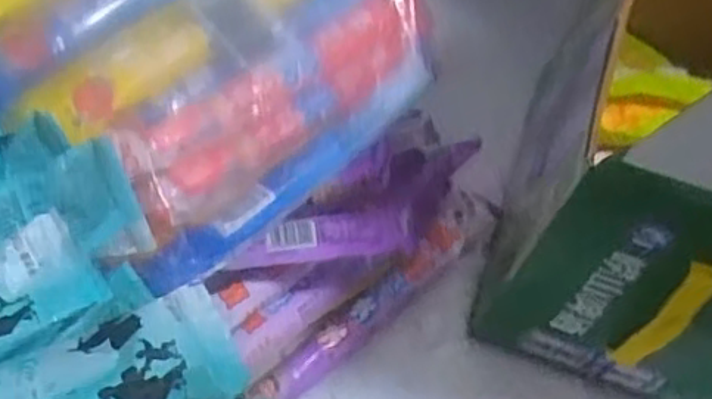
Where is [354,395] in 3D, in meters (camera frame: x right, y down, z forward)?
(-0.002, 0.134, 0.609)

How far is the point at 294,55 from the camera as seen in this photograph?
0.545m

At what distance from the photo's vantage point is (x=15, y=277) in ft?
1.251

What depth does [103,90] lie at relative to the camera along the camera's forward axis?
489mm

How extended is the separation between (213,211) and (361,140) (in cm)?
11.3

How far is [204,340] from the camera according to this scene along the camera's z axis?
1.211ft

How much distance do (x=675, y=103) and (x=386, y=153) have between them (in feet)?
0.777

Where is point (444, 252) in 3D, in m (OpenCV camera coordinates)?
(0.061, 0.039, 0.665)

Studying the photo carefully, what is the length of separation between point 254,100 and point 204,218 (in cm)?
7.6

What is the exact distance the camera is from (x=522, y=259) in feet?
1.851

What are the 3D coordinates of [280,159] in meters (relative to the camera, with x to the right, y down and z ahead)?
(-0.046, -0.023, 0.535)

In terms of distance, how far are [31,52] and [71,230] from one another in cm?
15.1

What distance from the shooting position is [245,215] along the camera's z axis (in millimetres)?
502

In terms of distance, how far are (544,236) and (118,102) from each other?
25.6cm

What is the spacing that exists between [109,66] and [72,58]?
0.85 inches

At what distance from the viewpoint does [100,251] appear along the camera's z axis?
1.397ft

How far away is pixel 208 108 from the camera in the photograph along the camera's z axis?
0.504 metres

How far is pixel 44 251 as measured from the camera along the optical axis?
39.3 centimetres
